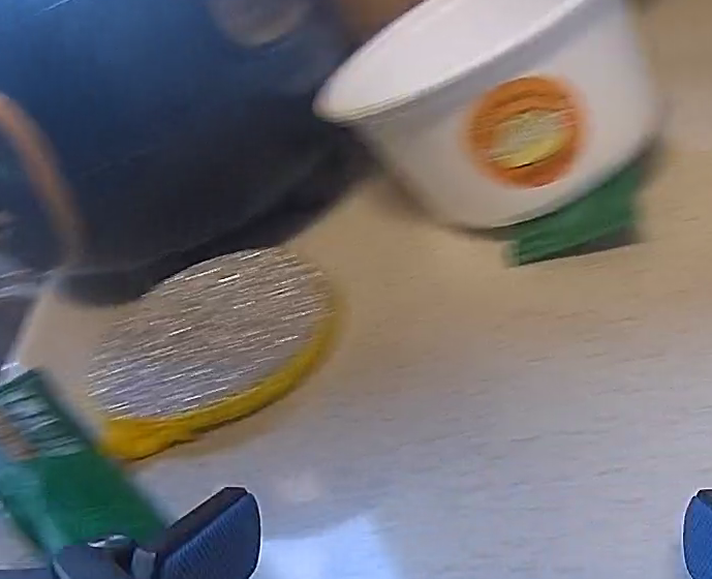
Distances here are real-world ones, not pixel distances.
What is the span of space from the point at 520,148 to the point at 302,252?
130mm

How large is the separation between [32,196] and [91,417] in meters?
0.099

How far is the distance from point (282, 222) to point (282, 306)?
0.311ft

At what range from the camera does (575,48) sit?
267 millimetres

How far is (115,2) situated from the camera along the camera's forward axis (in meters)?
0.286

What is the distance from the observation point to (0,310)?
1.727 feet

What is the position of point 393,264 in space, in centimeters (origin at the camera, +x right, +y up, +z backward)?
(1.6, 1.1, -34.3)

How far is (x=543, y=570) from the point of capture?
19.9cm

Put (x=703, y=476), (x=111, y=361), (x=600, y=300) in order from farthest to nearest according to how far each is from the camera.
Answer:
1. (x=111, y=361)
2. (x=600, y=300)
3. (x=703, y=476)

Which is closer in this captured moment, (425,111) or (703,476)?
(703,476)

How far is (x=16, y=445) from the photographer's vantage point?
0.282 meters

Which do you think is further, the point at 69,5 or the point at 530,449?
the point at 69,5

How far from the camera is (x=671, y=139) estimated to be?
36.4cm

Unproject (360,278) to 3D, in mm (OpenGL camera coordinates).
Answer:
(2, 5, -342)

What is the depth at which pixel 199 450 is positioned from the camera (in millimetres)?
283

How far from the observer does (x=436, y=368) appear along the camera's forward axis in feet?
0.916

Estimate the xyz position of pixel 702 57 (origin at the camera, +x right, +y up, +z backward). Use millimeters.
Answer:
(213, 149, -434)

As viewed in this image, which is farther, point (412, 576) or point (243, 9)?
point (243, 9)

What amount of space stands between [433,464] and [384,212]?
0.168 m

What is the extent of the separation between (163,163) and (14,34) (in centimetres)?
8.7

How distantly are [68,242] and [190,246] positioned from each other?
0.189 feet

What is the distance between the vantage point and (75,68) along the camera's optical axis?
29.3 centimetres

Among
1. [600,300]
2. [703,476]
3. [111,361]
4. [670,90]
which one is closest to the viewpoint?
[703,476]
